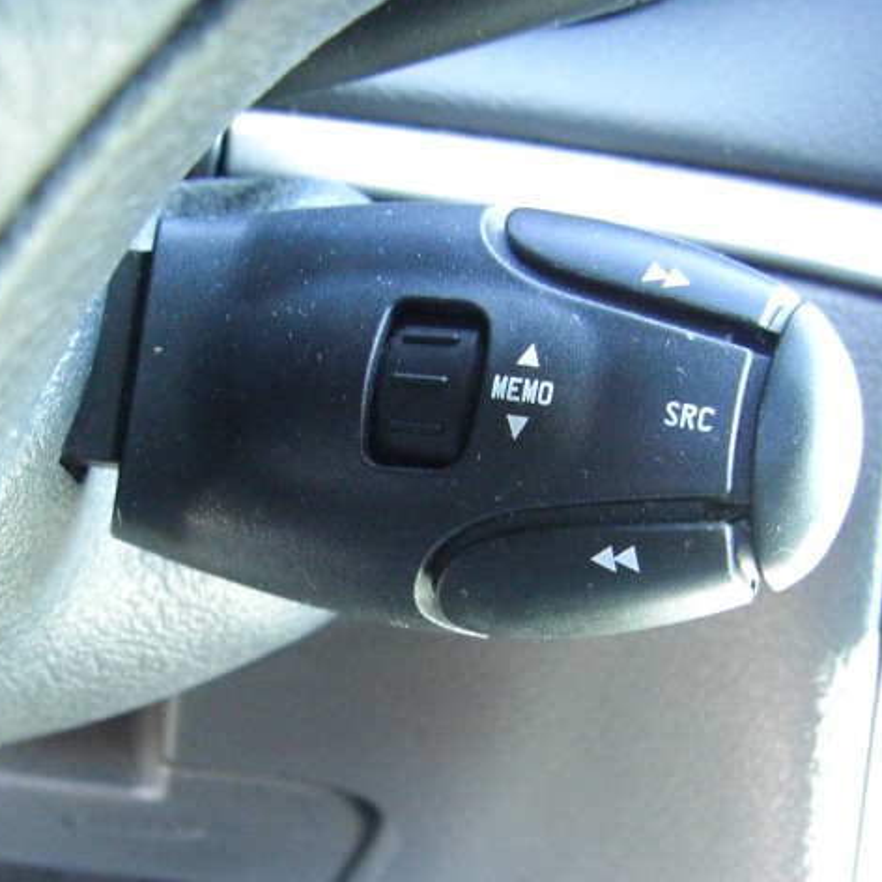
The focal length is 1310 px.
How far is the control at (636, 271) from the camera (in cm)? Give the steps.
Edges: (506, 227), (799, 305)
True size ≈ 3.4 cm
Apparent size = sqrt((799 - 506)^2 + (305 - 227)^2) = 303 px
Depth = focal length * true size / apparent size = 1310 * 3.4 / 303 = 14.7 cm
